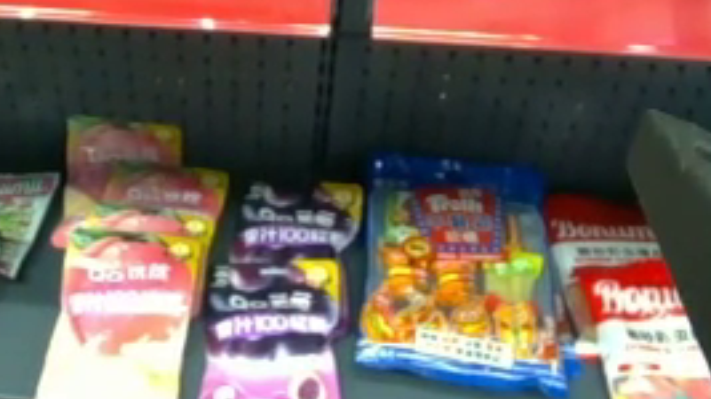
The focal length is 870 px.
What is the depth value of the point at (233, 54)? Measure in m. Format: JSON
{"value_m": 0.756}
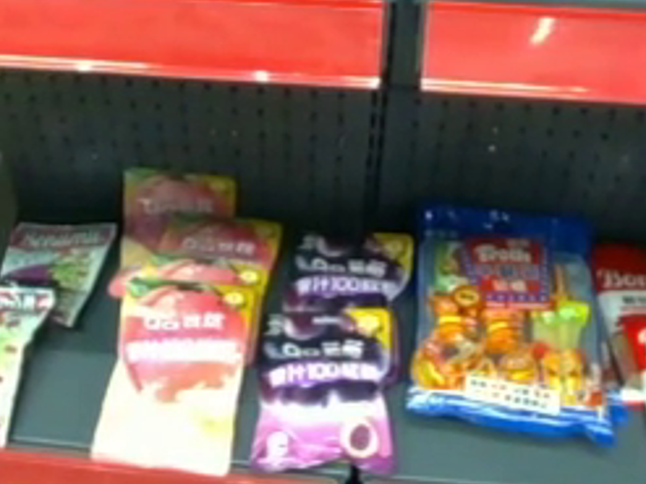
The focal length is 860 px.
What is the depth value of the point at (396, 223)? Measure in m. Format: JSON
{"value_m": 0.855}
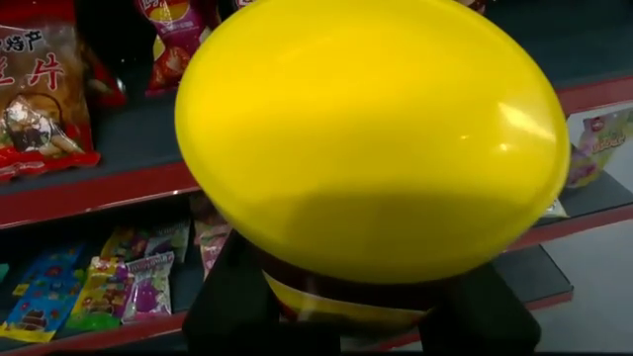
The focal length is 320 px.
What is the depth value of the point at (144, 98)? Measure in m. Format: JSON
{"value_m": 0.514}
